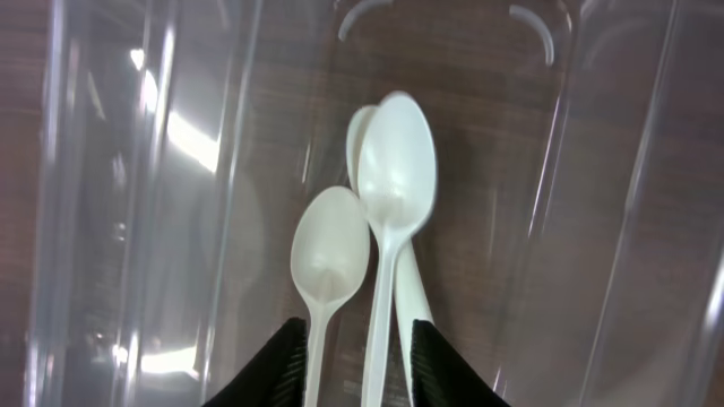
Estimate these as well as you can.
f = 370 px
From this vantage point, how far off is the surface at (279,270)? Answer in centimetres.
19.5 cm.
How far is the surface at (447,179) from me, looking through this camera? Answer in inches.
7.0 in.
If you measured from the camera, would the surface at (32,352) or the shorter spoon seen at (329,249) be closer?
The shorter spoon seen at (329,249).
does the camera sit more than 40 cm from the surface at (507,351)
No.
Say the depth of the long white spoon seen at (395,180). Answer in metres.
0.165 m.
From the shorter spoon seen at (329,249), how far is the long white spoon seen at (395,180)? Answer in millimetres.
46 mm.
